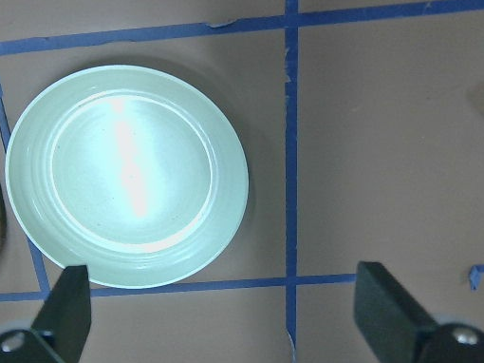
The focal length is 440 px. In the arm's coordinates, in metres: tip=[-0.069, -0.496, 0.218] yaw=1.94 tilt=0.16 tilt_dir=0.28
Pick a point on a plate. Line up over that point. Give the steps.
Plate: pixel (126, 167)
Where the gripper would land: (213, 124)
Offset right in the picture ≈ -0.073 m
Offset up in the picture ≈ -0.041 m
Picture right, in the arm's axes = (cos(yaw), sin(yaw)) = (cos(1.94), sin(1.94)) = (-0.361, 0.933)
Picture up, in the arm's axes = (-sin(yaw), cos(yaw)) = (-0.933, -0.361)
Move = offset right · picture right + offset up · picture up = -0.073 · (-0.361, 0.933) + (-0.041) · (-0.933, -0.361) = (0.065, -0.053) m
New position = tip + move = (-0.069, -0.496) + (0.065, -0.053) = (-0.004, -0.549) m
Length of the move = √(0.065² + (-0.053)²) = 0.084 m
Lined up to begin with (within 0.02 m)? 0.084 ≥ 0.02, so no
